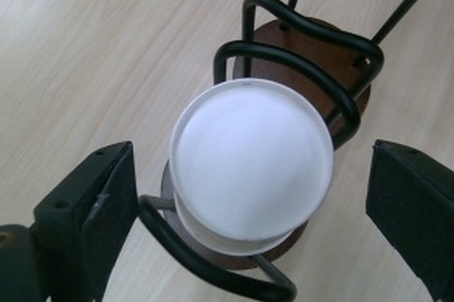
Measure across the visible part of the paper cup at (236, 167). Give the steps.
Physical size ≈ 5.6 cm
Edges: (171, 167), (330, 167)
Size in pixels = 330 - 171 = 159 px
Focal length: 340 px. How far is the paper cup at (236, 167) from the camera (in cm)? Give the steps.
Distance = focal length * physical size / size in pixels = 340 * 5.6 / 159 = 12.0 cm
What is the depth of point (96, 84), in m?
0.270
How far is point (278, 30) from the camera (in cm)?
26.8
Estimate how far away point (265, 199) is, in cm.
11.5
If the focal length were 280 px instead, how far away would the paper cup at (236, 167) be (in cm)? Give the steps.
Distance = focal length * physical size / size in pixels = 280 * 5.6 / 159 = 9.9 cm
